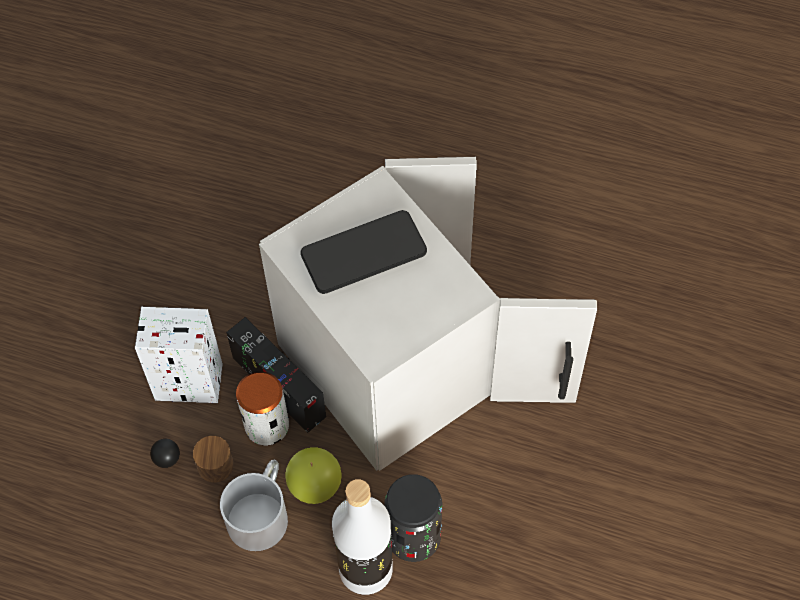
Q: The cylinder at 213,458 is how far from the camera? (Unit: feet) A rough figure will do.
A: 7 ft
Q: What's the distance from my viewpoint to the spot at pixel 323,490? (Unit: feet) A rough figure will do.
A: 7 ft
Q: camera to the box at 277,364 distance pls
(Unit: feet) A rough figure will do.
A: 7 ft
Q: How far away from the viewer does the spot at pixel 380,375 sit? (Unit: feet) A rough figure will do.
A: 6 ft
